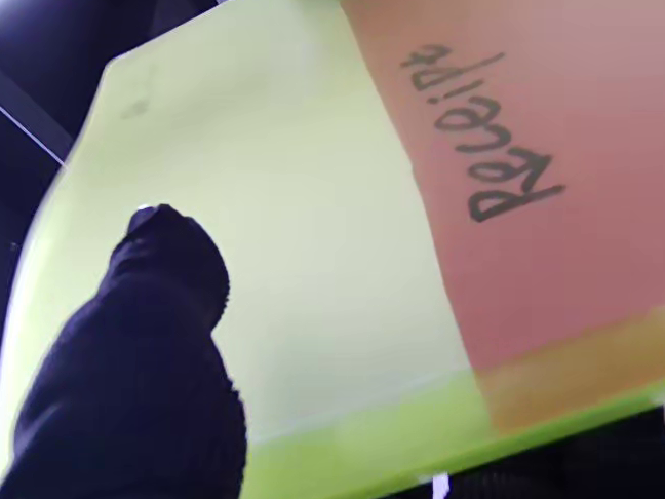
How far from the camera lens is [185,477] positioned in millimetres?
66

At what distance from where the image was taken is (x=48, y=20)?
11.680 ft

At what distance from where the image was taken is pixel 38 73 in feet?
11.092

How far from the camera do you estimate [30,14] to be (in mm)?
3452

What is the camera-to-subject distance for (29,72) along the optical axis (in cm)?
333.0
